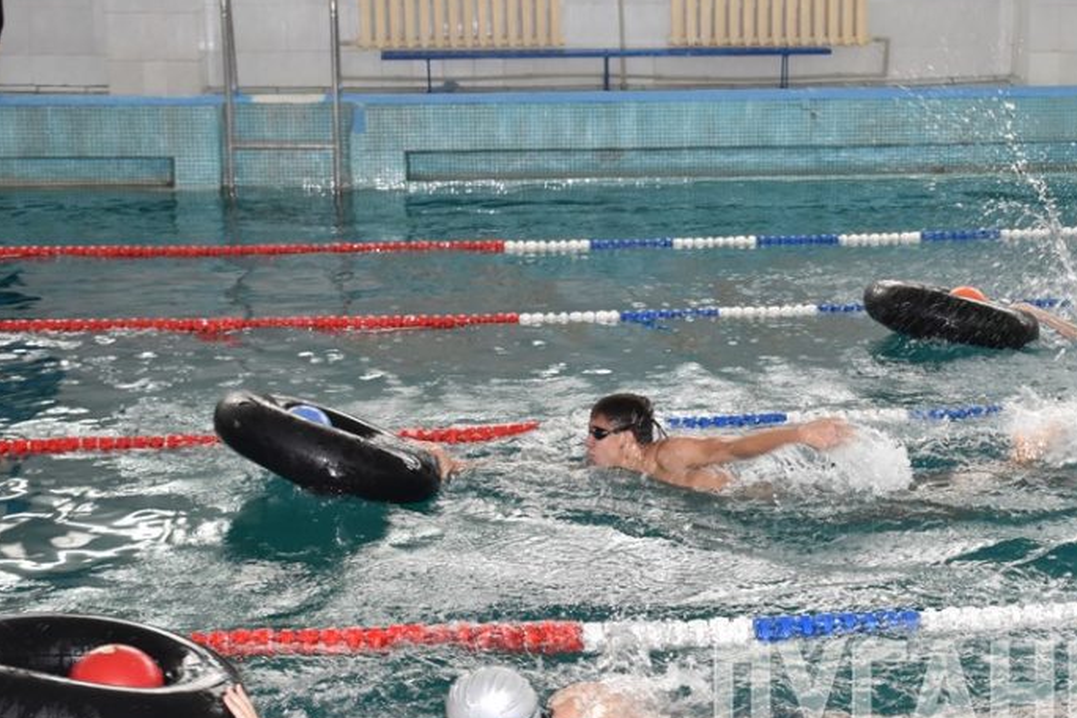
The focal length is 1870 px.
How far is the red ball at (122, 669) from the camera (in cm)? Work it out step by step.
Edge pixels: (69, 668), (165, 677)
Actual span ≈ 16.9 cm
Span in the image = √((165 - 69)² + (677 - 668)²) = 96 px
Distance from the camera = focal length · actual span / span in the image = 1870 · 16.9 / 96 = 329.2 cm
